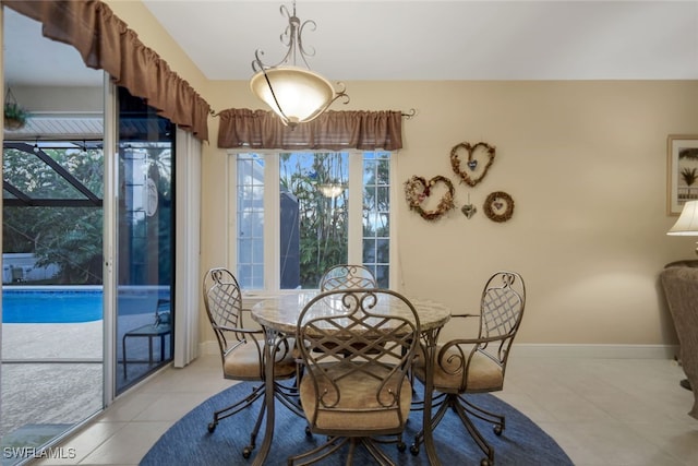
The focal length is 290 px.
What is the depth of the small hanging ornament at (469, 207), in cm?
287.9
